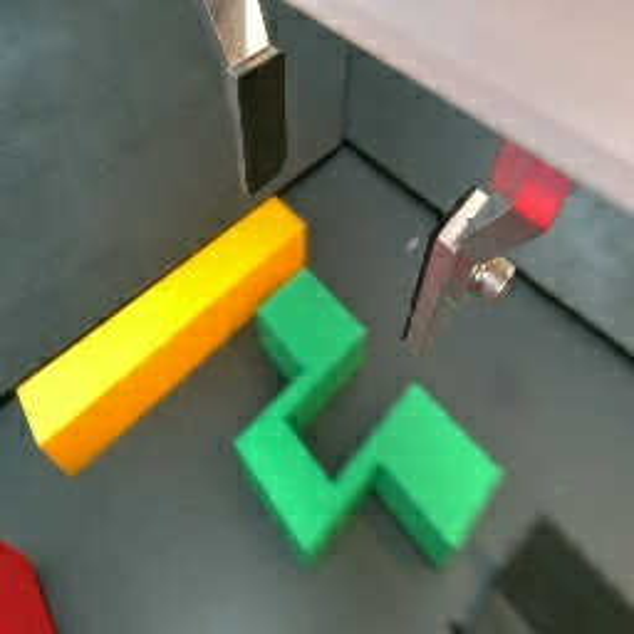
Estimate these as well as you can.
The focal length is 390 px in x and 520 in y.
Of the surface at x=508, y=224 and the green block located at x=429, y=464, which lies nearer to the camera? Answer in a sentence.
=> In the depth comparison of the surface at x=508, y=224 and the green block located at x=429, y=464, the closer one is the surface at x=508, y=224.
Of the surface at x=583, y=268 and the surface at x=632, y=471, which lies nearer to the camera? Answer in a sentence.
=> In the depth comparison of the surface at x=583, y=268 and the surface at x=632, y=471, the closer one is the surface at x=632, y=471.
Of the surface at x=278, y=508 and the surface at x=122, y=206, which lies nearer to the camera? Answer in a sentence.
=> In the depth comparison of the surface at x=278, y=508 and the surface at x=122, y=206, the closer one is the surface at x=278, y=508.
Of the surface at x=399, y=558 and the surface at x=603, y=258, which lies nearer to the camera? Answer in a sentence.
=> In the depth comparison of the surface at x=399, y=558 and the surface at x=603, y=258, the closer one is the surface at x=399, y=558.
Checking: how far is the green block located at x=429, y=464 from the surface at x=399, y=558? Answer in a sentence.
=> The real-world distance between the green block located at x=429, y=464 and the surface at x=399, y=558 is approximately 4.4 cm.
Please compute the straight-line distance between the surface at x=632, y=471 and the surface at x=278, y=508. Answer in a sentence.
=> The straight-line distance between the surface at x=632, y=471 and the surface at x=278, y=508 is 22.4 cm.
